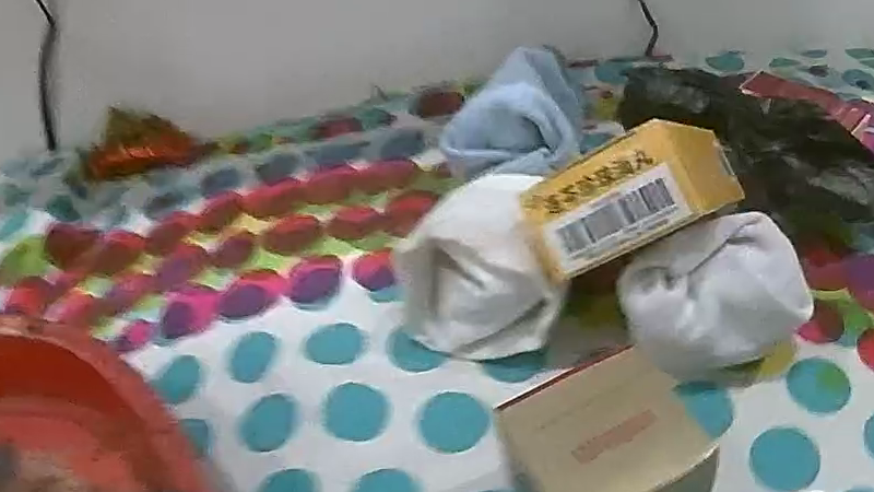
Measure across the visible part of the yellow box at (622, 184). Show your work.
Physical size: about 3.0 cm
Opposite edges: (606, 144), (648, 244)
Size in the image = sqrt((648 - 606)^2 + (244 - 144)^2) = 108 px
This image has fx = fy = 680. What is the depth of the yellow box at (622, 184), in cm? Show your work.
Distance from the camera = focal length * physical size / size in the image = 680 * 3.0 / 108 = 18.9 cm
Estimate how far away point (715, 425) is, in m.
0.209
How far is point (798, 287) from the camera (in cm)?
19.2
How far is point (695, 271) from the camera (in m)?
0.199
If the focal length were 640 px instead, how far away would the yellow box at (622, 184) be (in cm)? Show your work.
Distance from the camera = focal length * physical size / size in the image = 640 * 3.0 / 108 = 17.8 cm
